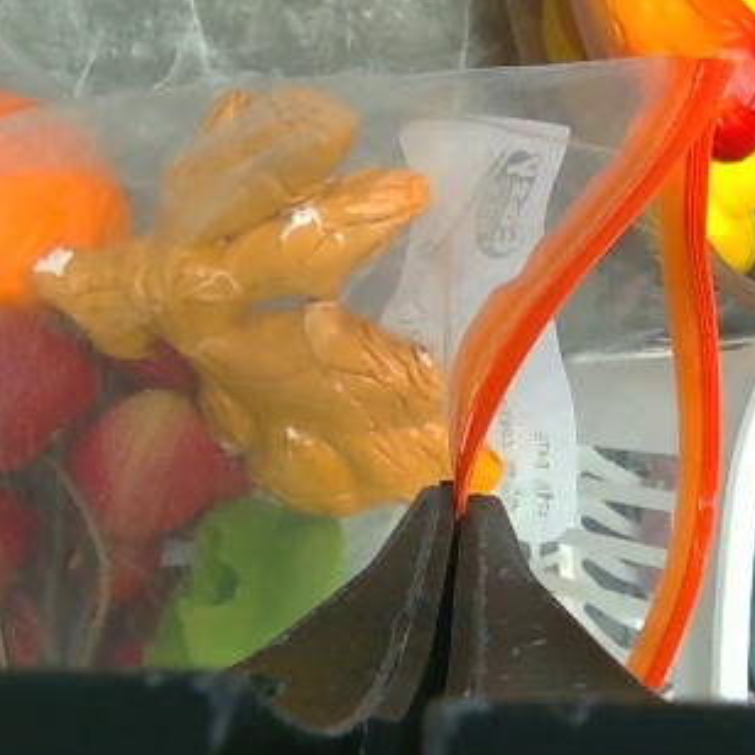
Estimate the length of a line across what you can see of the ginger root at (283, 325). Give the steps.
True span ≈ 8.2 cm
Edge pixels: (205, 412), (419, 175)
Apparent span = √((419 − 205)² + (412 − 175)²) = 319 px
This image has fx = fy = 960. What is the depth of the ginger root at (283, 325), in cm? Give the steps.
Distance = focal length × true span / apparent span = 960 × 8.2 / 319 = 24.7 cm
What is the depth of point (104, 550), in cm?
24.2
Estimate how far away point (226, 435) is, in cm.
25.2
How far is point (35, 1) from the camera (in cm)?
31.4
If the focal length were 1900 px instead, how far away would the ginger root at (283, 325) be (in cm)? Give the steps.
Distance = focal length × true span / apparent span = 1900 × 8.2 / 319 = 48.8 cm
